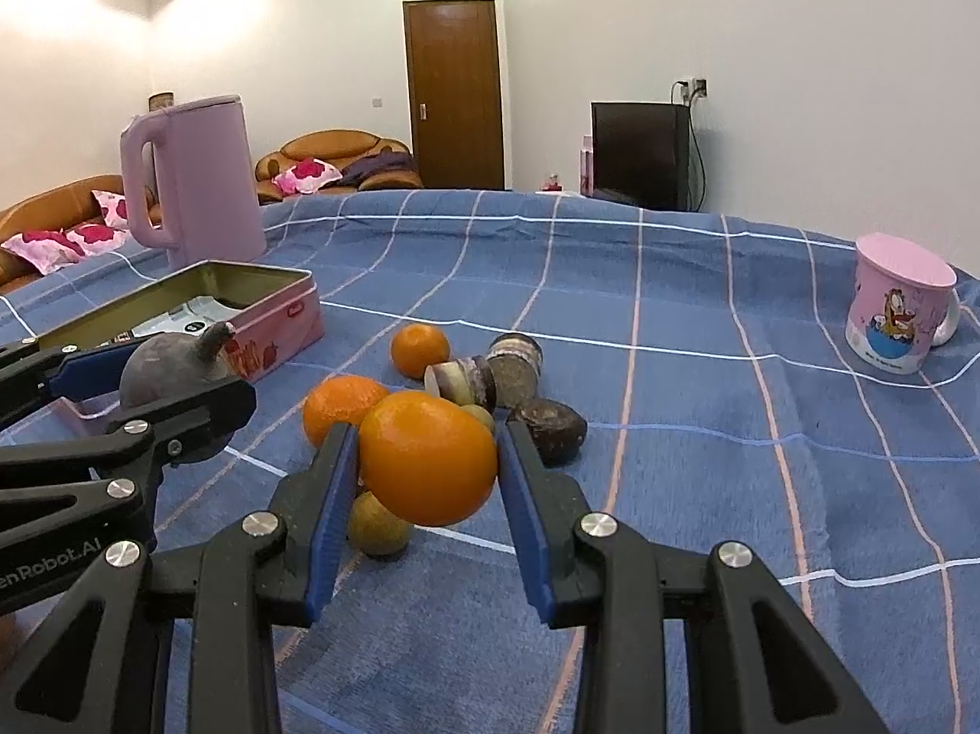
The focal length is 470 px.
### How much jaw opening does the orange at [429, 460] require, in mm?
37 mm.

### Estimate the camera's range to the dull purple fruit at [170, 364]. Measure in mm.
141 mm.

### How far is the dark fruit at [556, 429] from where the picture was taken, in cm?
20.2 cm.

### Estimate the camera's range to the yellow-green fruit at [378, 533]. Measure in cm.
16.1 cm.

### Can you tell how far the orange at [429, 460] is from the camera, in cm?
10.7 cm.

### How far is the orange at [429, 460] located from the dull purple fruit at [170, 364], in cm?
9.4 cm.

